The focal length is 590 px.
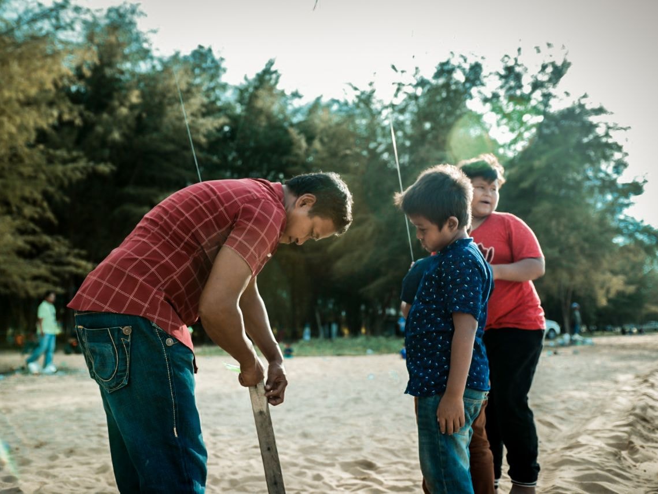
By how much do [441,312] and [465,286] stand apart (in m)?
0.14

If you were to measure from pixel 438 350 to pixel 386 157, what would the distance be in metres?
20.8

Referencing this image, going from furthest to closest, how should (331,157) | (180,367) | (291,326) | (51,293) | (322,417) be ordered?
1. (291,326)
2. (331,157)
3. (51,293)
4. (322,417)
5. (180,367)

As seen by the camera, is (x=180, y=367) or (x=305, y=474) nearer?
(x=180, y=367)

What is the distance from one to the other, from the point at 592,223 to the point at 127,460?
19.8 m

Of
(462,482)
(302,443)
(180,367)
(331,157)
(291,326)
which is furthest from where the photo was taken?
(291,326)

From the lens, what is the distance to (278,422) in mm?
6235

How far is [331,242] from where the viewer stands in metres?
26.0

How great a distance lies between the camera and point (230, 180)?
79.8 inches

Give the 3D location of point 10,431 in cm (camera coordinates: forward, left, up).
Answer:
(565, 308, -178)

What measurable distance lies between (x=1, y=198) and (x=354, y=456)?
15.1 m

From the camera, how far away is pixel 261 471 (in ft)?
14.0

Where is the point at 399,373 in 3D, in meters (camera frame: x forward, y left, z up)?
(11.10, -1.31, -2.36)

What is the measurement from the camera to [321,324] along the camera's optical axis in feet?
108

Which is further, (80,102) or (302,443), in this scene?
(80,102)

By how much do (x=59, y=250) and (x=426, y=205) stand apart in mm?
16933

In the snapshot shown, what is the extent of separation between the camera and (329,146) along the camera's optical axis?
24586mm

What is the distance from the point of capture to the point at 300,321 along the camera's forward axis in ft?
100

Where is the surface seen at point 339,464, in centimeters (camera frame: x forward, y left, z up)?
(443, -8, -162)

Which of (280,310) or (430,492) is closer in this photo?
(430,492)

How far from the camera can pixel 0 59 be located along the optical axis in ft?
40.9

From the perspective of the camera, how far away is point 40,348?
1155 cm

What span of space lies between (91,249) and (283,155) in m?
8.92
